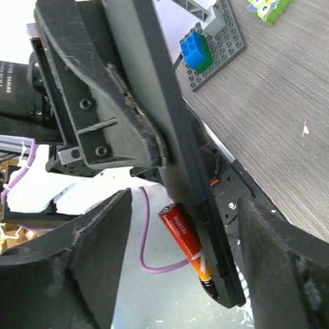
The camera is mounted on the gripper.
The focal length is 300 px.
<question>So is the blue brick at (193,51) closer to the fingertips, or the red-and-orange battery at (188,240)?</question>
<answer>the red-and-orange battery</answer>
